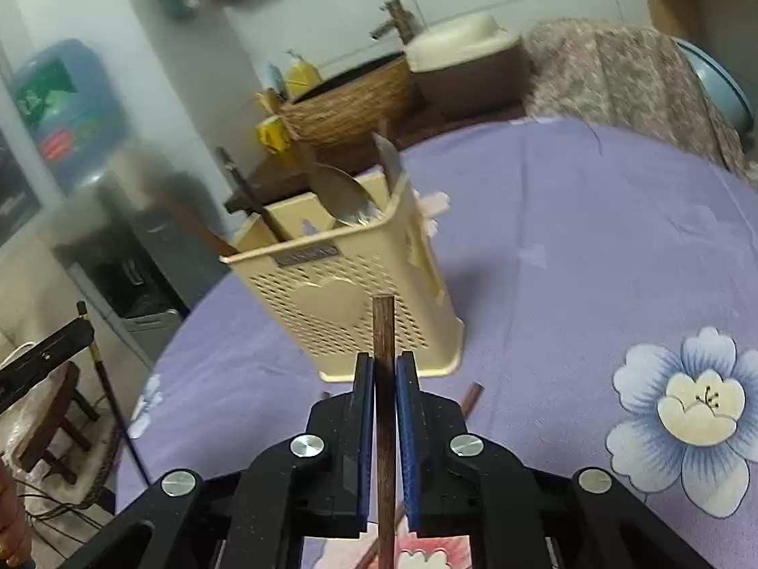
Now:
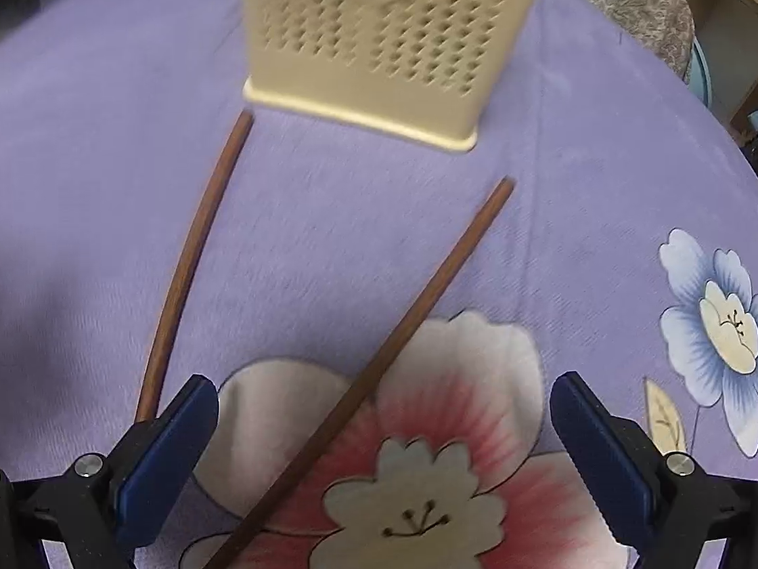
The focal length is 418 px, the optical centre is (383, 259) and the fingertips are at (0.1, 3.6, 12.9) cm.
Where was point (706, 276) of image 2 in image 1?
[670, 372]
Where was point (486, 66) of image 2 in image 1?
[426, 329]
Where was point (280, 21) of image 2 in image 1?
[315, 343]
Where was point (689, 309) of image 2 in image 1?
[644, 414]
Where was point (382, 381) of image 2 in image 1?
[400, 525]
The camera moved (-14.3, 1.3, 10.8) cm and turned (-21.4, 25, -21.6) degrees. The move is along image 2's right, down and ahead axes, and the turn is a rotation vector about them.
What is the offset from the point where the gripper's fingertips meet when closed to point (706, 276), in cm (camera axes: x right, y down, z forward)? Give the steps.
Match in image 1: (670, 372)
Lens distortion: too large to triangulate
Depth by eye ≈ 19.9 cm
Right of the camera ≈ 19.8 cm
Down from the camera ≈ 1.0 cm
From the fingertips = (right, down, depth) - fingertips = (19.8, 1.0, 19.9) - (0.1, 3.6, 12.9) = (19.7, -2.6, 7.0) cm
Between the fingers? no
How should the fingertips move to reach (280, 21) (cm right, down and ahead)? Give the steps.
Match in image 1: (315, 343)
Lens distortion: large, but it mostly cancels out here
Corrected for the turn = (315, 343) rotated by (21.4, -25, 21.6) degrees = (98, 109)
Shift in x = 98 - 280 = -182 px
Pixels from centre = 98 - 383 = -285 px
Depth = (focal length · move right - pixels from centre · move ahead) / shift = (418 · (-14.3) - (-285) · 10.8) / (-182) = (-5977.4 - (-3078)) / (-182) = -2899.4 / (-182) = 15.9 cm
Right of the camera ≈ -4.6 cm
Down from the camera ≈ -10.5 cm
From the fingertips = (right, down, depth) - fingertips = (-4.6, -10.5, 15.9) - (0.1, 3.6, 12.9) = (-4.7, -14.1, 3.0) cm
Between the fingers? no
